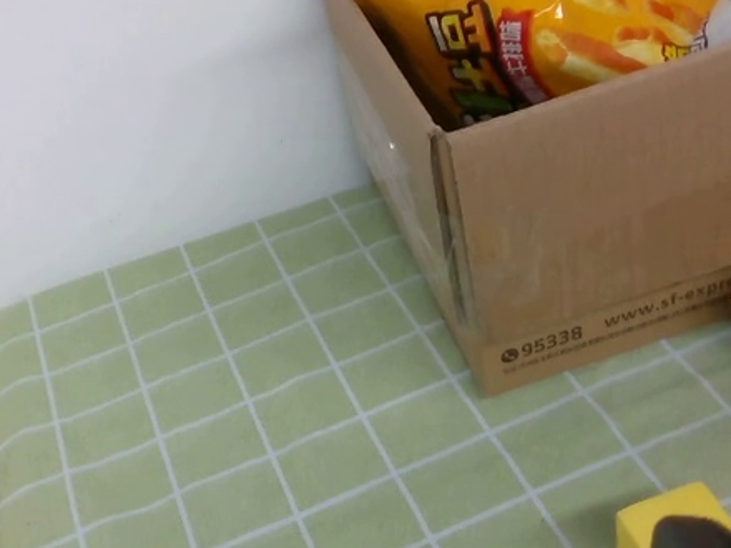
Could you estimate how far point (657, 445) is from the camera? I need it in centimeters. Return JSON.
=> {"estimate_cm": 46.5}
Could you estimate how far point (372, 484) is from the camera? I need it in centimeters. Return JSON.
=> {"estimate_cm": 47.6}
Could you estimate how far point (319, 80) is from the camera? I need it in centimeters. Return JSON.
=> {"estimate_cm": 63.9}
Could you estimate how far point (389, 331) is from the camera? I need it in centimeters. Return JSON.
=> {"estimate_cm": 55.9}
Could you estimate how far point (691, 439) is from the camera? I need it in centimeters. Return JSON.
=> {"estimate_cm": 46.4}
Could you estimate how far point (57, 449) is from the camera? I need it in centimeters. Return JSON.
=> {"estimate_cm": 53.2}
